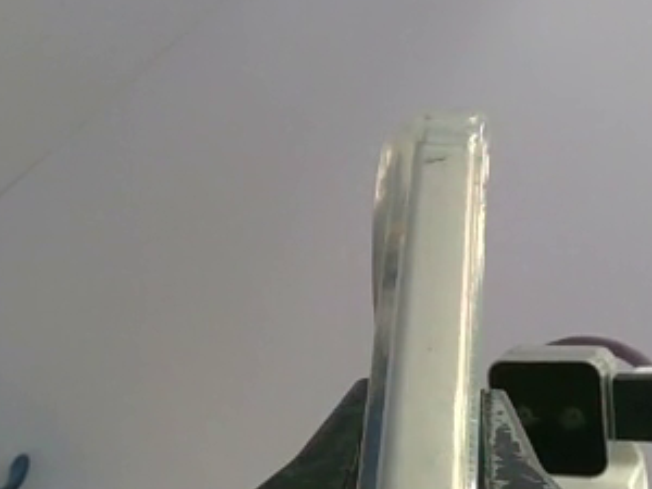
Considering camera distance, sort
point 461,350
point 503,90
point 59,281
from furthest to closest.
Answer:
1. point 59,281
2. point 503,90
3. point 461,350

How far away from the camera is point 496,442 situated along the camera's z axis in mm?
112

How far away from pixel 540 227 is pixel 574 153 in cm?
7.3

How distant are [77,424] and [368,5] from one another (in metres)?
0.477

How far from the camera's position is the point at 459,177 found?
108mm

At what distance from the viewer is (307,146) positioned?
35.03 inches

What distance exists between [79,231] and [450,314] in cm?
88.8

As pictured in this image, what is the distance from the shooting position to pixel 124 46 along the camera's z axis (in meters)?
0.916

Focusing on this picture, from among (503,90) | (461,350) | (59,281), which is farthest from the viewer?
(59,281)

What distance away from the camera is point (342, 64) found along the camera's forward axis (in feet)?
2.930

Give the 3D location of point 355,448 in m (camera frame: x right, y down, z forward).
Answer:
(0.004, 0.024, 0.111)

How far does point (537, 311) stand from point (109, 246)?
415mm

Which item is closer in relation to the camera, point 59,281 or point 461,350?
point 461,350

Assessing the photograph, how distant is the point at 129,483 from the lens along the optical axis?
34.82 inches

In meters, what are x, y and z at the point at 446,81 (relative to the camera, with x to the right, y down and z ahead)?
(0.113, -0.150, 0.857)

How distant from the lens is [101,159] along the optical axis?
3.139 ft

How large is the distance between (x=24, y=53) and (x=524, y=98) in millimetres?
432

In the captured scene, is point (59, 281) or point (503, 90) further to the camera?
point (59, 281)

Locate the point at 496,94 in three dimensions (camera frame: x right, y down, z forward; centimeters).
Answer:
(15.7, -13.7, 83.9)

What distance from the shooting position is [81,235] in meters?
0.948

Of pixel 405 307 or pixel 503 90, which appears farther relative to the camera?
pixel 503 90

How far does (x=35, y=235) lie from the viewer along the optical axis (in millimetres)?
964

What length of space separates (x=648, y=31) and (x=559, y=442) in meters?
0.591
